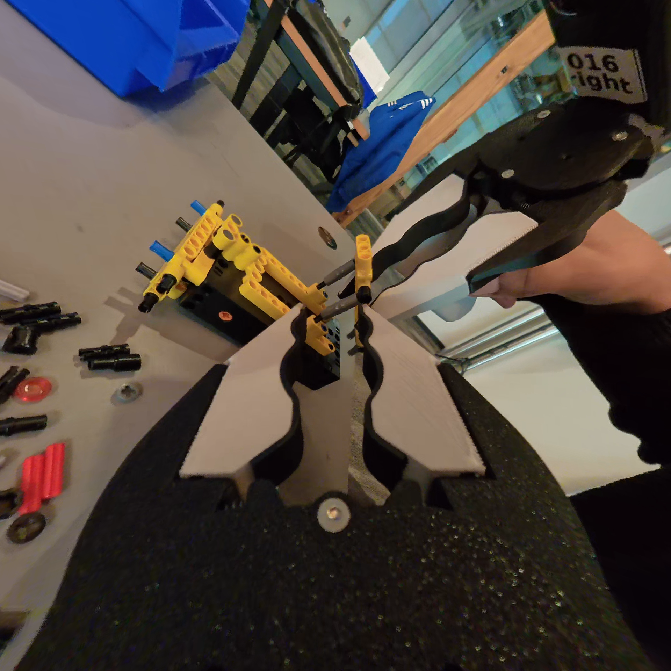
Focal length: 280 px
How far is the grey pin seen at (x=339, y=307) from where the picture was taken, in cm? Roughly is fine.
Depth: 16 centimetres.
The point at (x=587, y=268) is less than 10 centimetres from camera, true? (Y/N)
N
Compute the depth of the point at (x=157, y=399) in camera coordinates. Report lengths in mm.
It's 124 millimetres away.
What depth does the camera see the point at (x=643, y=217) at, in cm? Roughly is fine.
Approximately 220 centimetres.
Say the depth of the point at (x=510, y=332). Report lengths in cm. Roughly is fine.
Estimated at 270 centimetres.
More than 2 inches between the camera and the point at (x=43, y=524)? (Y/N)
Y
